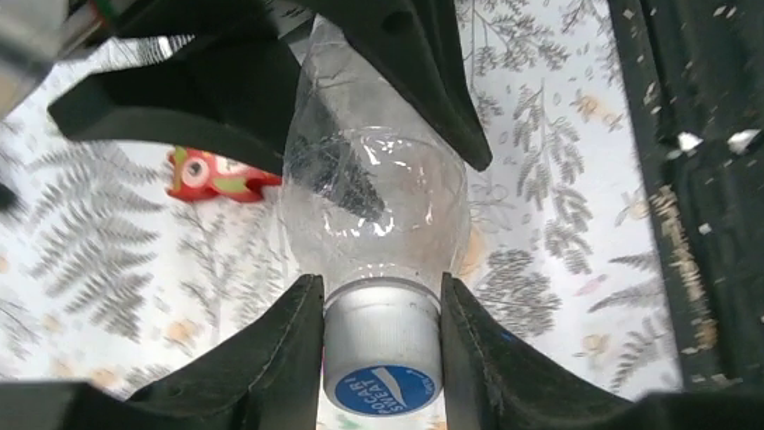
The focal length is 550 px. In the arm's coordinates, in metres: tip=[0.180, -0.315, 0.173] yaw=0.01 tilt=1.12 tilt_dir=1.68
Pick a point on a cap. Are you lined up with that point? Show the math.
Cap: pixel (382, 343)
Spot straight below the gripper: (384, 289)
Offset right in the image ≈ 0.004 m
Offset up in the image ≈ -0.014 m
Image right, in the arm's axes = (cos(yaw), sin(yaw)) = (cos(0.01), sin(0.01)) = (1.000, 0.010)
Image up, in the arm's axes = (-sin(yaw), cos(yaw)) = (-0.010, 1.000)
Move = offset right * image right + offset up * image up = 0.004 * (1.000, 0.010) + (-0.014) * (-0.010, 1.000) = (0.004, -0.014) m
New position = tip + move = (0.180, -0.315) + (0.004, -0.014) = (0.184, -0.329) m
Length of the move = sqrt(0.004^2 + (-0.014)^2) = 0.015 m
Lined up (within 0.02 m)? 0.015 < 0.02, so yes
